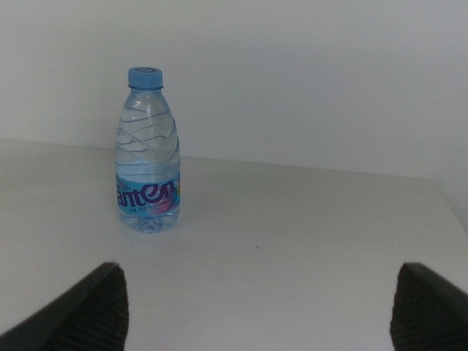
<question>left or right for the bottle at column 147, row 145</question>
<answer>That's left.</answer>
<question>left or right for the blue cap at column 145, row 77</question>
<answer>That's left.</answer>
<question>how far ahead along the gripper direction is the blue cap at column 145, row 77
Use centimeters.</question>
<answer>33 cm in the pointing direction.</answer>
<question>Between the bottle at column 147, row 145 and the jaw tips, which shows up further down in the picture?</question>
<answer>The jaw tips are further down in the picture.</answer>
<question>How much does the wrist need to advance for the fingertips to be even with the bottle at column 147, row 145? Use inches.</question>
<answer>Roughly 13 in ahead of the tips.</answer>
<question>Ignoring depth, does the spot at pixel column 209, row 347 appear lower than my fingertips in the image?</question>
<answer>Yes.</answer>
